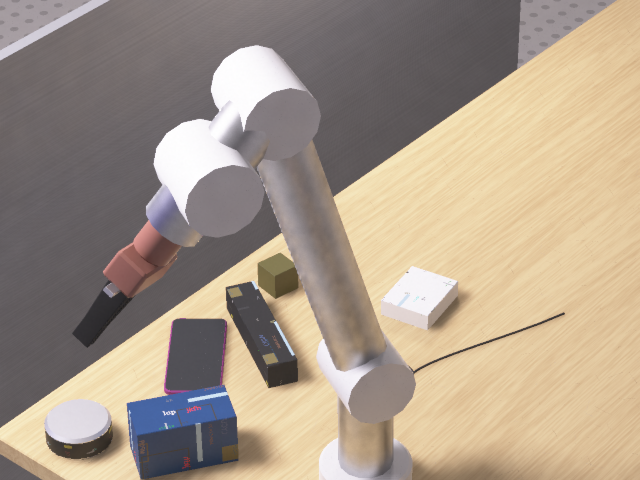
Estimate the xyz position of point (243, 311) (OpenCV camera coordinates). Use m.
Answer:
(-0.103, 0.096, 2.897)

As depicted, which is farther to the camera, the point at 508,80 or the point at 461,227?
the point at 508,80

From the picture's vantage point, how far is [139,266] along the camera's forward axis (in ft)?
7.474

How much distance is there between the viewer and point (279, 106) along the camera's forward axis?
2248 millimetres

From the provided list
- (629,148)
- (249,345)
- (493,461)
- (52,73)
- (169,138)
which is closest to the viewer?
(169,138)

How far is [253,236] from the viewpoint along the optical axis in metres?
3.635

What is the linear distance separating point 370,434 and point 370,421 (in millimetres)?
38

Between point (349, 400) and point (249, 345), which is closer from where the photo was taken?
point (349, 400)

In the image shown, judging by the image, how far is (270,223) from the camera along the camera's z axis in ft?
12.009

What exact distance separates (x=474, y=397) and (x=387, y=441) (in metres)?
0.231

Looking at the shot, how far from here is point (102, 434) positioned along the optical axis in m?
2.707

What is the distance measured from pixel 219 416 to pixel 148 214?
471 mm

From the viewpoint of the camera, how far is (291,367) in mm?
2817

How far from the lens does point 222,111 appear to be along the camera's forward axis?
7.441ft

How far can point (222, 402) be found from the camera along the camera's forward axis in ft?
8.821

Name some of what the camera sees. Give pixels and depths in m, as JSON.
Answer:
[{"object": "phone", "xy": [195, 354], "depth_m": 2.871}]

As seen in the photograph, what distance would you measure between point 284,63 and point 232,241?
130.6 cm

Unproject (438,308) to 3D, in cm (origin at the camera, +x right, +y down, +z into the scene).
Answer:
(16.1, 9.3, 293.1)
